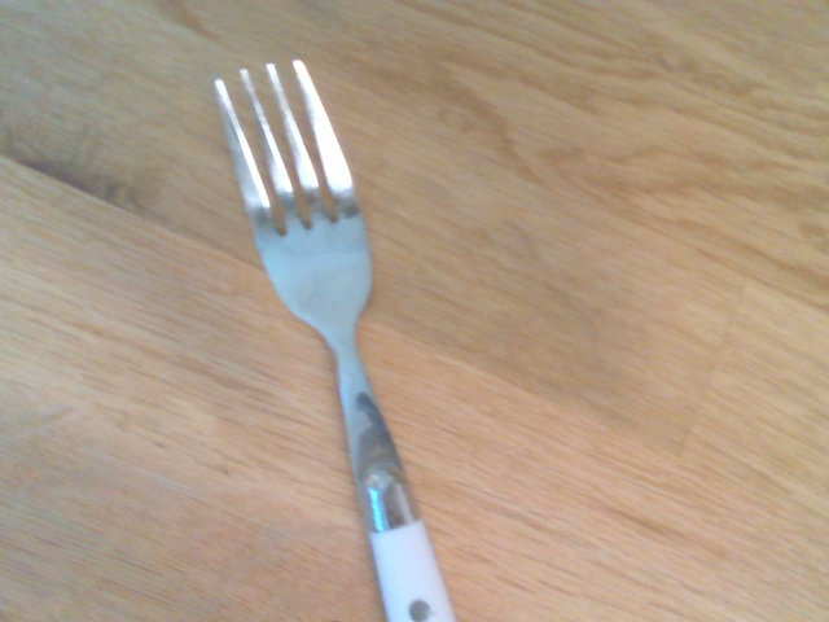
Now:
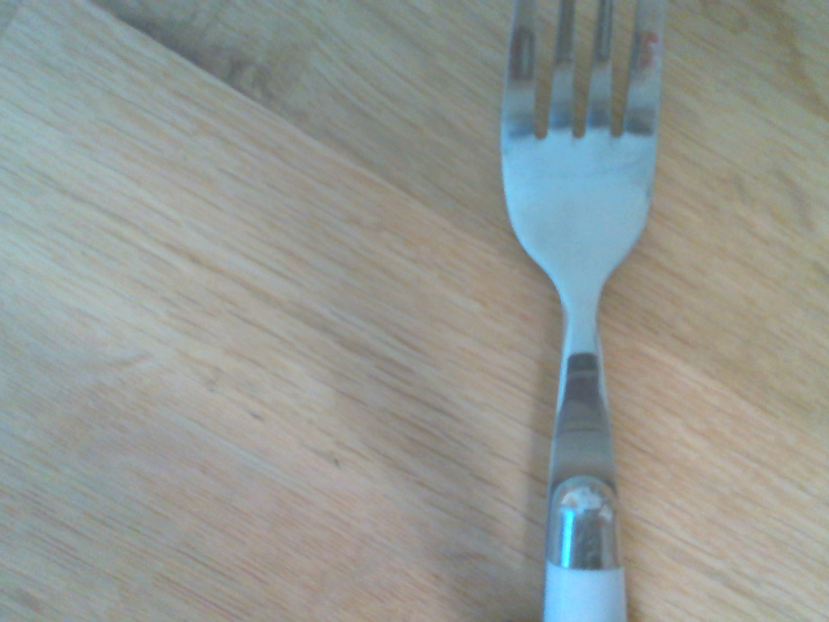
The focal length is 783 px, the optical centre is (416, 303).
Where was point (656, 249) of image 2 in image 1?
[435, 286]
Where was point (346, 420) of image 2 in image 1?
[228, 439]
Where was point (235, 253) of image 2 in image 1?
[128, 325]
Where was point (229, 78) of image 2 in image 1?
[108, 197]
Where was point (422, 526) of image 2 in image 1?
[295, 510]
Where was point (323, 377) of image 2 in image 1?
[207, 409]
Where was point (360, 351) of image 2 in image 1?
[233, 386]
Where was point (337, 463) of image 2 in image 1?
[225, 472]
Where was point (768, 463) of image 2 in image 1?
[538, 427]
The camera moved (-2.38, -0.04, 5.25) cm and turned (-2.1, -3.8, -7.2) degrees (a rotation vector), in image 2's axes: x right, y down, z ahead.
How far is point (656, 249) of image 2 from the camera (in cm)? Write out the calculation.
Match in image 1: (435, 286)
Lens distortion: small
Without the rotation = (435, 286) rotated by (2.1, 3.8, 7.2) degrees = (491, 263)
Parallax in x = 491 − 656 = -165 px
Pixels from centre = 491 − 416 = 75 px
Depth = (focal length × move right − pixels from centre × move ahead) ÷ parallax = (783 × (-2.38) − 75 × 5.25) ÷ (-165) = (-1863.54 − 393.75) ÷ (-165) = -2257.29 ÷ (-165) = 13.7 cm
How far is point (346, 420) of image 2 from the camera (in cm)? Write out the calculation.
Match in image 1: (228, 439)
Lens distortion: small
Without the rotation = (228, 439) rotated by (2.1, 3.8, 7.2) degrees = (269, 387)
Parallax in x = 269 − 346 = -77 px
Pixels from centre = 269 − 416 = -147 px
Depth = (focal length × move right − pixels from centre × move ahead) ÷ parallax = (783 × (-2.38) − (-147) × 5.25) ÷ (-77) = (-1863.54 − (-771.75)) ÷ (-77) = -1091.79 ÷ (-77) = 14.2 cm
